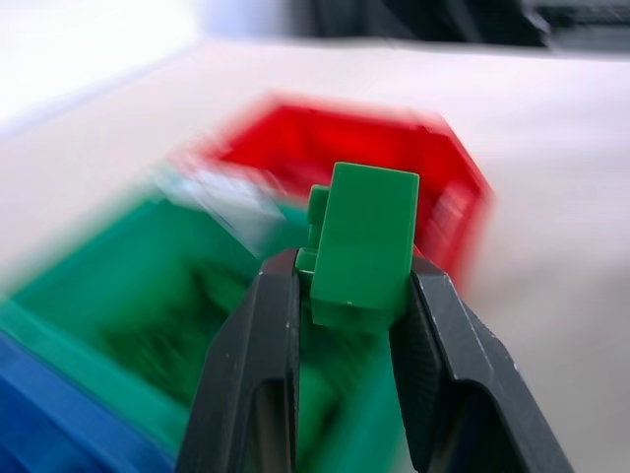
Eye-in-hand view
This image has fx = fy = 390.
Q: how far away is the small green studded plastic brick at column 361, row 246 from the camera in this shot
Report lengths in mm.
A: 82 millimetres
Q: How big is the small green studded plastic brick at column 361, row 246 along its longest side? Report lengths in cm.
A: 3.8 centimetres
